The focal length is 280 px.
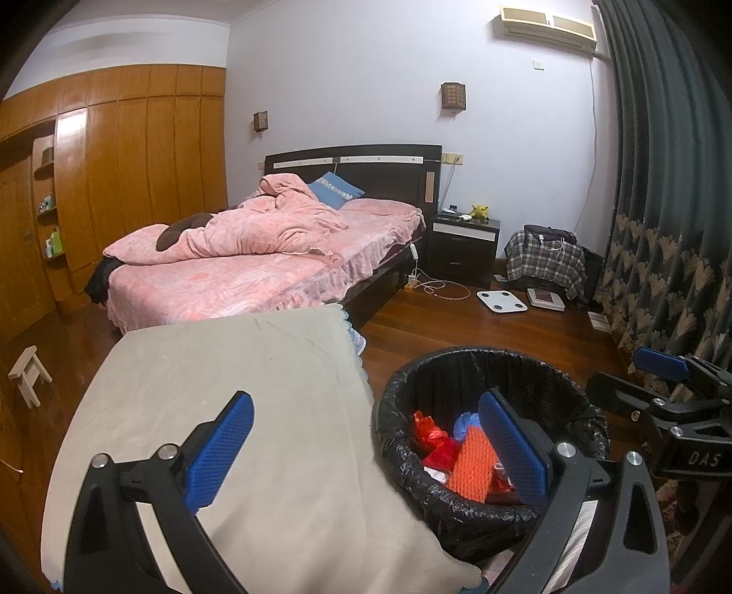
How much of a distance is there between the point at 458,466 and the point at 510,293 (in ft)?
5.871

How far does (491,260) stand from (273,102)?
2819 millimetres

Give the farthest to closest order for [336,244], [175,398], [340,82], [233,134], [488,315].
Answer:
[233,134]
[340,82]
[488,315]
[336,244]
[175,398]

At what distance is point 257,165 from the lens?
283.4 centimetres

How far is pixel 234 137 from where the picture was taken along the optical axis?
2.800m

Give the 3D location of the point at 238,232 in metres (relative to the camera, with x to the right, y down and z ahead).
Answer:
(-0.573, -0.354, 1.134)

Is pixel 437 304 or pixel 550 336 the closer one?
pixel 550 336

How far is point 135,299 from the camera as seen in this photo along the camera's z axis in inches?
34.72

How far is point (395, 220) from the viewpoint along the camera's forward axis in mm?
1809

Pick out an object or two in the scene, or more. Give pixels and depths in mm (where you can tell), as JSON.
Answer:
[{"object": "cloth-covered table", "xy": [206, 389], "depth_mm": 400}, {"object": "small wooden stool", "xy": [30, 375]}, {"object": "curtain", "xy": [664, 206]}, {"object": "orange foam net", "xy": [471, 462]}, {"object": "black liner", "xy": [458, 512], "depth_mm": 211}]

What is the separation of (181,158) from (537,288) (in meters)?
3.933

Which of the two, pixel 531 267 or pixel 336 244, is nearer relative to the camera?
pixel 336 244

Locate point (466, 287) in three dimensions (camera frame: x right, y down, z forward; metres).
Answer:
(0.732, -0.178, 1.958)

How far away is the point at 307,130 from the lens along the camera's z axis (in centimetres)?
238.7

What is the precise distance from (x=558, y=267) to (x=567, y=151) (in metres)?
0.945

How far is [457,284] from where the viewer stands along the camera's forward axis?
1993mm

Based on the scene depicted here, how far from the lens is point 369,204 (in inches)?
81.84

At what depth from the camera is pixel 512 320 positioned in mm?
1546
